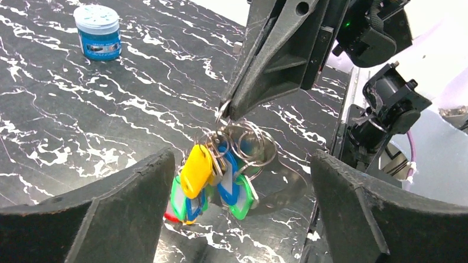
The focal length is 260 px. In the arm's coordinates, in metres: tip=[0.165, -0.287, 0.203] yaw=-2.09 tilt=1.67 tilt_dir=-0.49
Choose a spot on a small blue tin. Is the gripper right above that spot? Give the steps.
Small blue tin: pixel (96, 18)
Spot straight below the gripper: (235, 167)
Gap right in the picture: about -0.215 m
Gap up in the picture: about 0.316 m
Picture right, in the arm's axes = (cos(yaw), sin(yaw)) = (cos(-2.09), sin(-2.09)) = (-0.496, -0.868)
Picture up, in the arm's axes = (-sin(yaw), cos(yaw)) = (0.868, -0.496)
Move = gap right * picture right + gap up * picture up = -0.215 * (-0.496, -0.868) + 0.316 * (0.868, -0.496) = (0.381, 0.030) m
New position = tip + move = (0.165, -0.287) + (0.381, 0.030) = (0.546, -0.257) m
Length of the move = sqrt(0.381^2 + 0.030^2) = 0.382 m
Lined up (within 0.02 m)? 0.382 >= 0.02, so no
